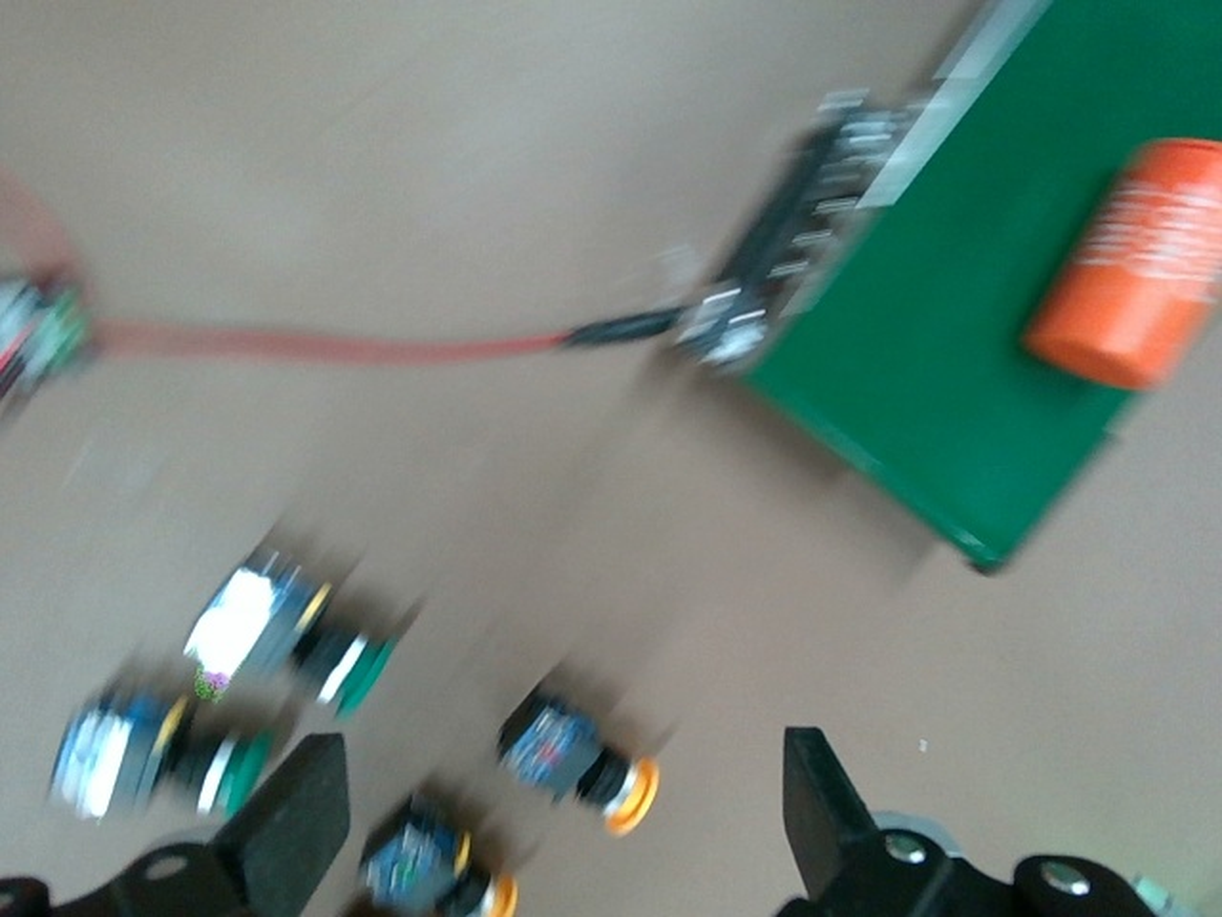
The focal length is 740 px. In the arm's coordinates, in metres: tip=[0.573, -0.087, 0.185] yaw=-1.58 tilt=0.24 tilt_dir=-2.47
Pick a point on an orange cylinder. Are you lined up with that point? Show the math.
Orange cylinder: at (1127, 306)
Where the gripper would land: (531, 490)
Gap right in the image ≈ 0.225 m
Gap up in the image ≈ 0.083 m
Image right, in the arm's axes = (cos(yaw), sin(yaw)) = (cos(-1.58), sin(-1.58)) = (-0.009, -1.000)
Image up, in the arm's axes = (-sin(yaw), cos(yaw)) = (1.000, -0.009)
Move = gap right * image right + gap up * image up = 0.225 * (-0.009, -1.000) + 0.083 * (1.000, -0.009) = (0.081, -0.226) m
New position = tip + move = (0.573, -0.087) + (0.081, -0.226) = (0.654, -0.313) m
Length of the move = sqrt(0.081^2 + (-0.226)^2) = 0.240 m
Lined up (within 0.02 m)? 0.240 >= 0.02, so no
